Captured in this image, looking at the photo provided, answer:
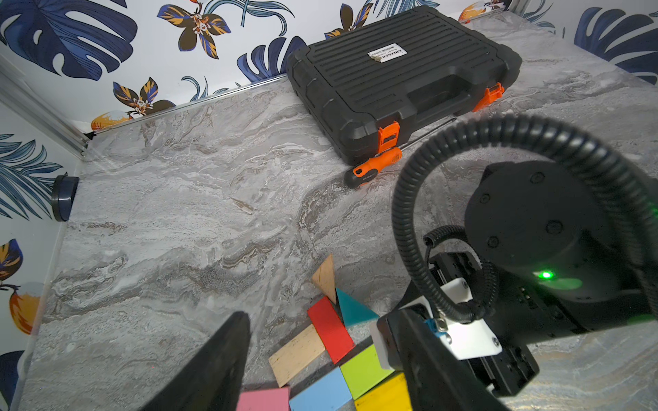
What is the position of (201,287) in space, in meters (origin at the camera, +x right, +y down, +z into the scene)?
(-0.170, 0.120, 0.317)

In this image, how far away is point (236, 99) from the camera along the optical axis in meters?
0.532

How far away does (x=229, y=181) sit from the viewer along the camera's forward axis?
1.343ft

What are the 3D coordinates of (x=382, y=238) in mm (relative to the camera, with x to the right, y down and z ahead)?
(84, 60, 331)

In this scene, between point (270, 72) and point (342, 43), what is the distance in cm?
21.4

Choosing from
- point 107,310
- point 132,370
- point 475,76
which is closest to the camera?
point 132,370

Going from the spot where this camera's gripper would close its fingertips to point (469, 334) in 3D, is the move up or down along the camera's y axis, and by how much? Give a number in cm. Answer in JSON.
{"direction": "down", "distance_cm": 4.6}

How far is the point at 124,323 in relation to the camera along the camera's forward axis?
11.87 inches

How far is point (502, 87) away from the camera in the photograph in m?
0.413

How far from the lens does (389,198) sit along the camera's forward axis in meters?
0.365

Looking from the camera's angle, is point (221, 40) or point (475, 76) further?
point (221, 40)

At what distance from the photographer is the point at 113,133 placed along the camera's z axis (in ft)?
1.663

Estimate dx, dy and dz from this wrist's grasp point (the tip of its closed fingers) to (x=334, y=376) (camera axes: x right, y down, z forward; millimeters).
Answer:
(11, 132, 151)

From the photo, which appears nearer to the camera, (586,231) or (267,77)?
(586,231)

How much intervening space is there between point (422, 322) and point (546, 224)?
0.078m

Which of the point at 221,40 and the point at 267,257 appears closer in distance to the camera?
the point at 267,257

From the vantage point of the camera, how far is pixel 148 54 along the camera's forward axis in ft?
1.573

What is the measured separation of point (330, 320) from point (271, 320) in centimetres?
7.7

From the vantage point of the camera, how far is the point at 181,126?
0.498 metres

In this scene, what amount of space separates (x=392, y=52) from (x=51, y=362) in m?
0.675

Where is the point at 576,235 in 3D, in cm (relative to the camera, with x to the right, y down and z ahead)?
(11.0, 1.7, 10.0)

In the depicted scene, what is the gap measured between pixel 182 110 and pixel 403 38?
504 millimetres

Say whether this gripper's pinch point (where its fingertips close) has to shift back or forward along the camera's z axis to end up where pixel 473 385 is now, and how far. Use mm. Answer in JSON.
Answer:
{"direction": "back", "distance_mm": 36}

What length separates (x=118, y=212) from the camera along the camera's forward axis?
1.294 ft

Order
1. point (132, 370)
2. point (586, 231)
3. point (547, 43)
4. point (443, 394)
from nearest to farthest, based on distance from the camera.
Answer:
point (443, 394)
point (586, 231)
point (132, 370)
point (547, 43)

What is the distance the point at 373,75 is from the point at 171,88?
1.533 ft

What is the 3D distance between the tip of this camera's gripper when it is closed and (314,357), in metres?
0.200
